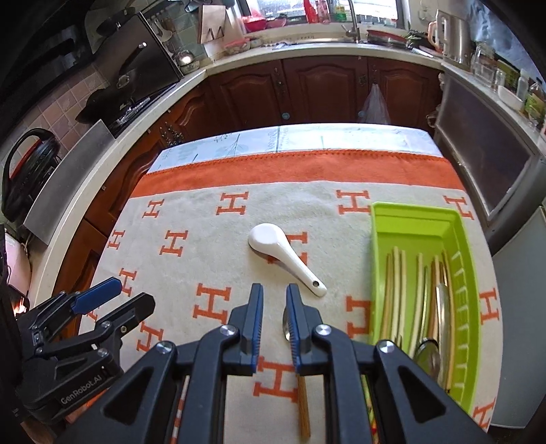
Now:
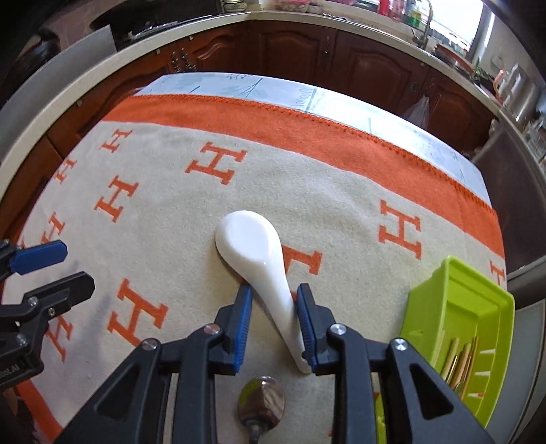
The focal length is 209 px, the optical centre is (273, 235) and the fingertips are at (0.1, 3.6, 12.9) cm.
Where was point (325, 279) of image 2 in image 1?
[311, 243]
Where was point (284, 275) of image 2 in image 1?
[290, 248]
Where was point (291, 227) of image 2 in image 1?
[286, 224]
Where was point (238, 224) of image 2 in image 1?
[258, 231]
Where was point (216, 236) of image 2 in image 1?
[249, 241]
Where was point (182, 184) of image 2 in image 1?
[217, 222]
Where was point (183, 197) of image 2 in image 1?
[221, 228]
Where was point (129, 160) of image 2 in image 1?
[173, 218]
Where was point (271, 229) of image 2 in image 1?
[277, 228]
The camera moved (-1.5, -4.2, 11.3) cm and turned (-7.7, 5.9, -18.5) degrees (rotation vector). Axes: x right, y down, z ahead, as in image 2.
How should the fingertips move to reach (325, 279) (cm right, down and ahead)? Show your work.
Same point in image 1: (311, 243)
Lens distortion: small
Corrected for the turn = (311, 243) rotated by (7.7, -5.9, 18.5) degrees = (289, 223)
Disparity in y = 223 − 279 = -56 px
Pixels from centre = 223 − 235 = -12 px
Depth = (focal length × move down − pixels from centre × move ahead) ÷ disparity = (209 × (-4.2) − (-12) × 11.3) ÷ (-56) = (-877.8 − (-135.6)) ÷ (-56) = -742.2 ÷ (-56) = 13.3 cm
Right of the camera ≈ 3.4 cm
Down from the camera ≈ 2.9 cm
From the fingertips = (right, down, depth) − fingertips = (3.4, 2.9, 13.3) − (0.1, 3.6, 12.9) = (3.3, -0.7, 0.4) cm
Would closing now pinch that exact spot? maybe
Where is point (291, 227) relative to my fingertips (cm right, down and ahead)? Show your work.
Same point in image 1: (286, 224)
Lens distortion: small
Corrected for the turn = (286, 224) rotated by (7.7, -5.9, 18.5) degrees = (272, 197)
Disparity in y = 197 − 227 = -30 px
Pixels from centre = 197 − 235 = -38 px
Depth = (focal length × move down − pixels from centre × move ahead) ÷ disparity = (209 × (-4.2) − (-38) × 11.3) ÷ (-30) = (-877.8 − (-429.4)) ÷ (-30) = -448.4 ÷ (-30) = 14.9 cm
Right of the camera = (x − centre x) × depth ÷ focal length = (291 − 273) × 14.9 ÷ 209 = 1.3 cm
Down from the camera = (y − centre y) × depth ÷ focal length = (227 − 235) × 14.9 ÷ 209 = -0.6 cm
From the fingertips = (right, down, depth) − fingertips = (1.3, -0.6, 14.9) − (0.1, 3.6, 12.9) = (1.2, -4.2, 2.0) cm
Would closing now pinch that exact spot? no
